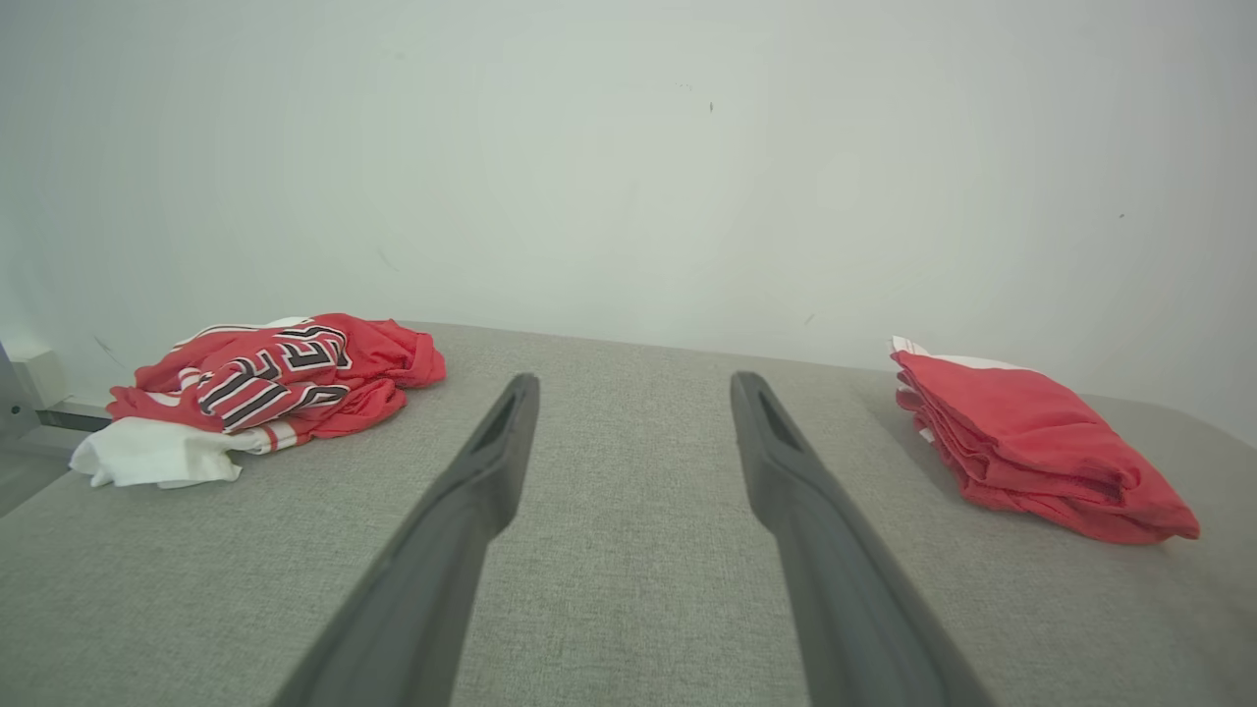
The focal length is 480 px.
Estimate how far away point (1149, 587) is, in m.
0.27
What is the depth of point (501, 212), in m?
0.61
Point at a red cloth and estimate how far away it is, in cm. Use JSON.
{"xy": [320, 371], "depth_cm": 32.0}
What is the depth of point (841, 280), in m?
0.65
